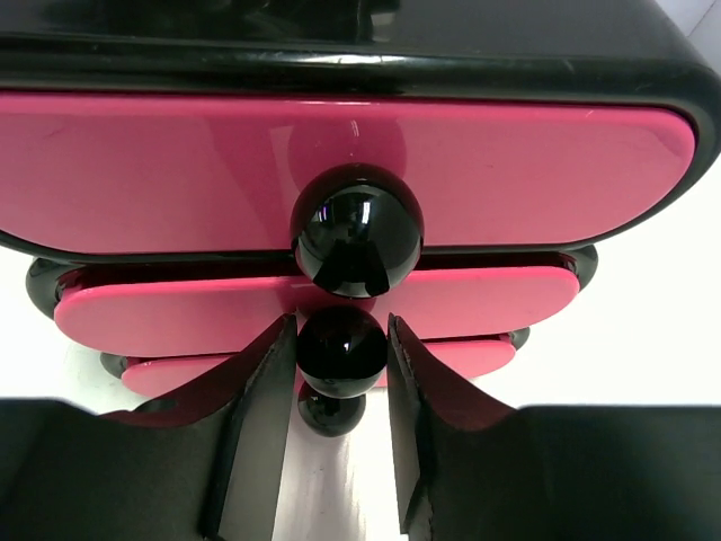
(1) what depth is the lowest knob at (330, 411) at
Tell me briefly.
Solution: Maybe 0.181 m.
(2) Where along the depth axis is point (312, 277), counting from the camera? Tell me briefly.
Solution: 0.103 m from the camera.
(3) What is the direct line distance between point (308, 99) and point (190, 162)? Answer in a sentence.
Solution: I'd say 0.029 m.
